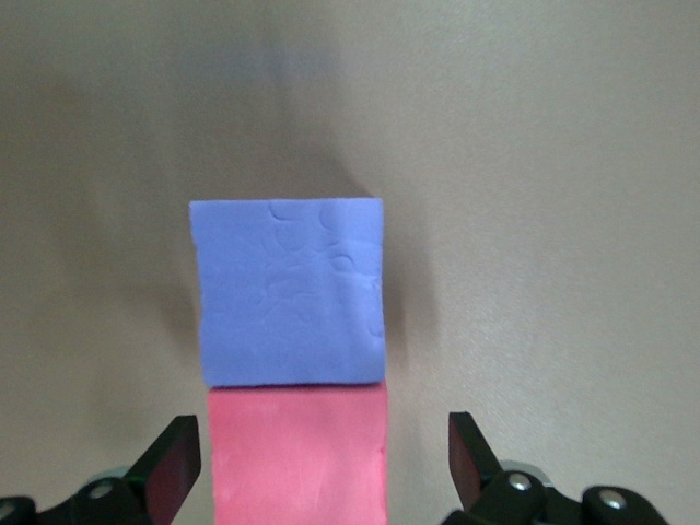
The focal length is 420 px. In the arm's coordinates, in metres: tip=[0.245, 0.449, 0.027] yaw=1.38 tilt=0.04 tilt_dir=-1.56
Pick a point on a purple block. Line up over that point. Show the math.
Purple block: pixel (290, 293)
Where the gripper would land: (324, 418)
Gap right in the picture ≈ -0.007 m
Gap up in the picture ≈ 0.054 m
Picture right, in the arm's axes = (cos(yaw), sin(yaw)) = (cos(1.38), sin(1.38)) = (0.190, 0.982)
Picture up, in the arm's axes = (-sin(yaw), cos(yaw)) = (-0.982, 0.190)
Move = gap right * picture right + gap up * picture up = -0.007 * (0.190, 0.982) + 0.054 * (-0.982, 0.190) = (-0.054, 0.003) m
Target = tip + move = (0.245, 0.449) + (-0.054, 0.003) = (0.191, 0.452) m
Distance to move = sqrt((-0.054)^2 + 0.003^2) = 0.054 m
Lined up to begin with (within 0.02 m)? 0.054 >= 0.02, so no
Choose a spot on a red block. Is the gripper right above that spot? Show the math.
Red block: pixel (296, 464)
Where the gripper would land: (324, 418)
Gap right in the picture ≈ -0.007 m
Gap up in the picture ≈ -0.002 m
Picture right, in the arm's axes = (cos(yaw), sin(yaw)) = (cos(1.38), sin(1.38)) = (0.190, 0.982)
Picture up, in the arm's axes = (-sin(yaw), cos(yaw)) = (-0.982, 0.190)
Move = gap right * picture right + gap up * picture up = -0.007 * (0.190, 0.982) + (-0.002) * (-0.982, 0.190) = (0.001, -0.007) m
Target = tip + move = (0.245, 0.449) + (0.001, -0.007) = (0.246, 0.442) m
Distance to move = sqrt(0.001^2 + (-0.007)^2) = 0.007 m
Lined up (within 0.02 m)? 0.007 < 0.02, so yes
